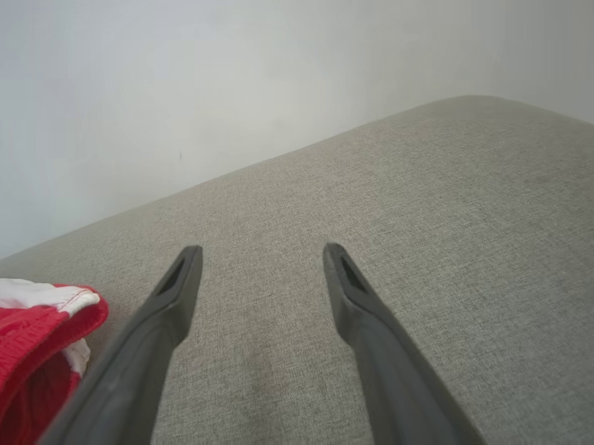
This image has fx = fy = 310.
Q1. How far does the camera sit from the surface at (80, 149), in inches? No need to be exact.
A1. The depth is 18 inches.

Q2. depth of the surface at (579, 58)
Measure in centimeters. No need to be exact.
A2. Maybe 55 centimeters.

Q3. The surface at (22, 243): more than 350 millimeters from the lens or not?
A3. yes

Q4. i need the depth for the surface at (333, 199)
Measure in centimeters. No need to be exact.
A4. That's 26 centimeters.

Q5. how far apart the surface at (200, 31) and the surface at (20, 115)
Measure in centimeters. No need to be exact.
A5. Just about 31 centimeters.

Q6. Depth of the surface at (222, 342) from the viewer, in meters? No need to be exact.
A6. I'd estimate 0.17 meters.

